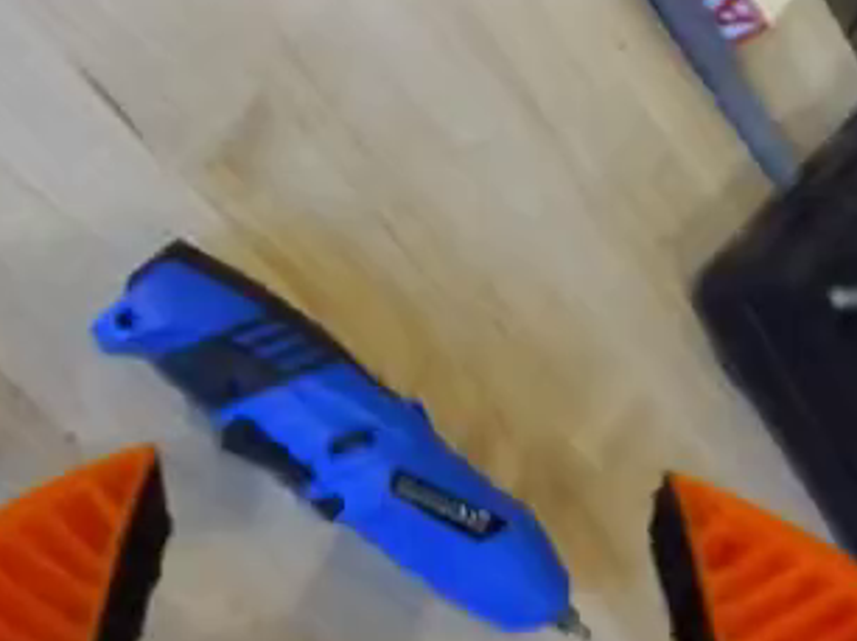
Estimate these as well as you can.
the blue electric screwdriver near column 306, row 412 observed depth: 0.34 meters.
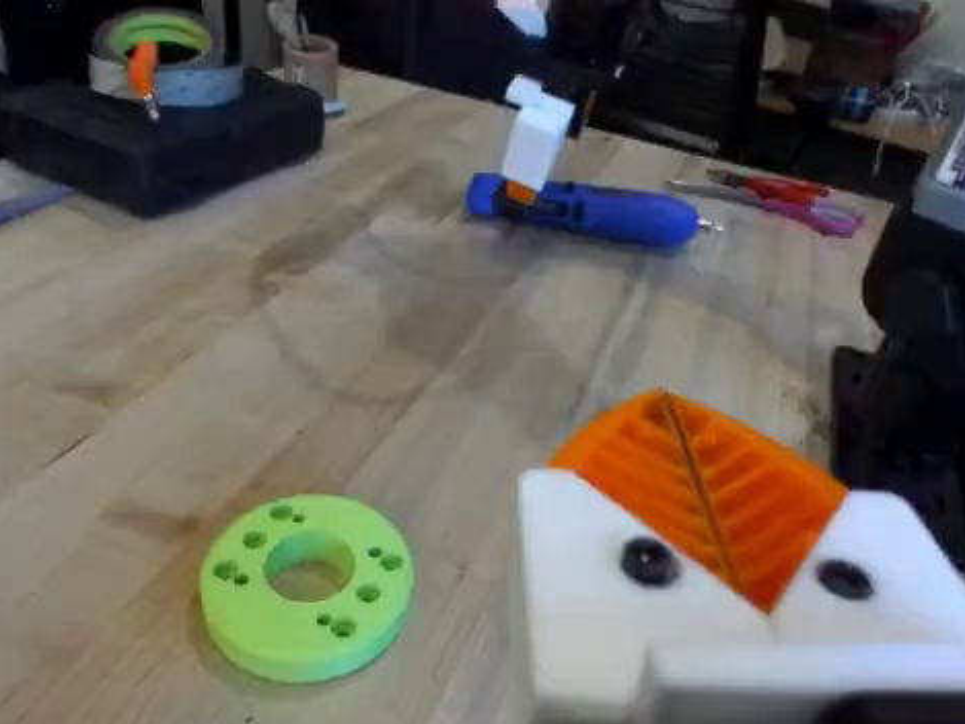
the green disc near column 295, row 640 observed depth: 0.29 meters.
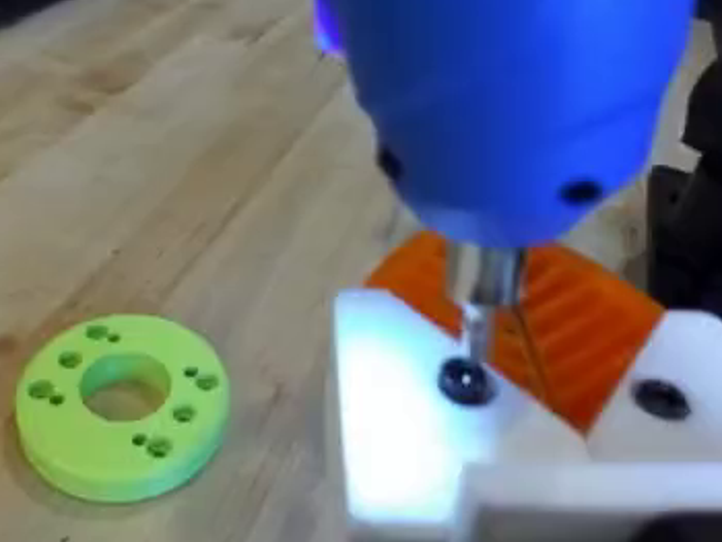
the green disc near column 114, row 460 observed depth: 0.29 meters.
